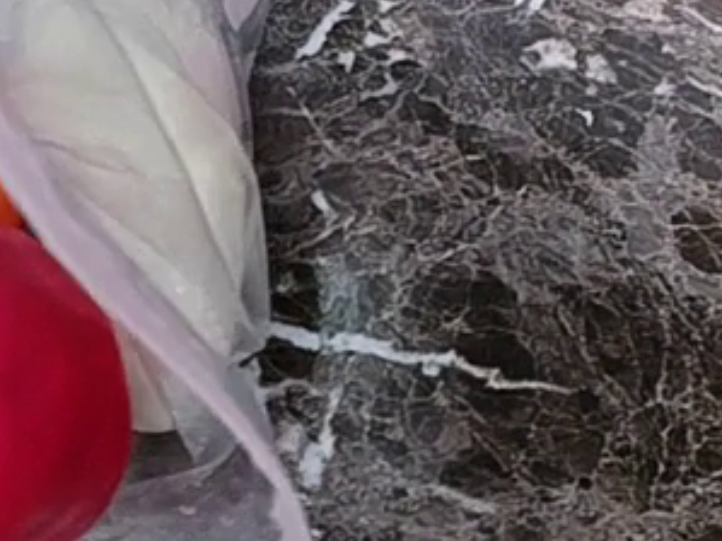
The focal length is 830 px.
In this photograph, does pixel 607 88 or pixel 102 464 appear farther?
pixel 607 88

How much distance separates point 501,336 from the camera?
0.22m

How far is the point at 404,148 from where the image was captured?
0.24 metres

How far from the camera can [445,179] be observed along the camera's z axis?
23.5cm

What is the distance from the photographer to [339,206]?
9.41 inches

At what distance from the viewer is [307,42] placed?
0.852 feet

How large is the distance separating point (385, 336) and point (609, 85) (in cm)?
9.8

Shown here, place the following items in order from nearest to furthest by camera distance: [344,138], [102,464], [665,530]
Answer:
[102,464]
[665,530]
[344,138]

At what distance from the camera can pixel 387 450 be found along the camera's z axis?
0.703ft

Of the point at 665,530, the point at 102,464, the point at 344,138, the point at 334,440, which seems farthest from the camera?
the point at 344,138

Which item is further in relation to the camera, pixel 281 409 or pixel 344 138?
pixel 344 138

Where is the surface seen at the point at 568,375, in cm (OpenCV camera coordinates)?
(5.4, 2.7, 21.0)

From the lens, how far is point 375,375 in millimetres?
222

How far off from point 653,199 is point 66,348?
0.518 feet

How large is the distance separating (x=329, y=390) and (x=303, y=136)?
0.08 metres

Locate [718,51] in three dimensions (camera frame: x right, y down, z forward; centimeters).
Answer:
(10.8, -6.4, 22.8)

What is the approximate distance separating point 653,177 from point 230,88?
118mm

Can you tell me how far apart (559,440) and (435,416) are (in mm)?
33

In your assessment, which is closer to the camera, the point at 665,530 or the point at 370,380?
the point at 665,530

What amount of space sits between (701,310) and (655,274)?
0.02 m

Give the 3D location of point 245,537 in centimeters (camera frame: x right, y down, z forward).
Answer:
(-3.0, 7.2, 21.4)

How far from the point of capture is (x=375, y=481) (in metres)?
0.21

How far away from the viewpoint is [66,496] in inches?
5.63
